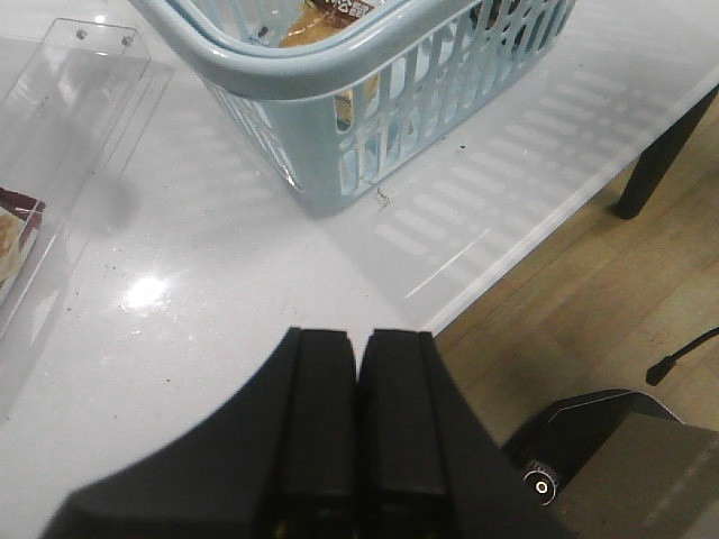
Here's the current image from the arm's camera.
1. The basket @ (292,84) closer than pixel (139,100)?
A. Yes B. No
A
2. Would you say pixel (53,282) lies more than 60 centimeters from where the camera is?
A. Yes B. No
B
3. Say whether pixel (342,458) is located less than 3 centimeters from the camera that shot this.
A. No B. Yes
A
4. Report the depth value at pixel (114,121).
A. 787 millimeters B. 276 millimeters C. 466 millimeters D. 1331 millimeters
C
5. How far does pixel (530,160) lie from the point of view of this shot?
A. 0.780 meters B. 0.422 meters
B
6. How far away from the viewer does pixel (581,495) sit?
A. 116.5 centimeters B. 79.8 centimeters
B
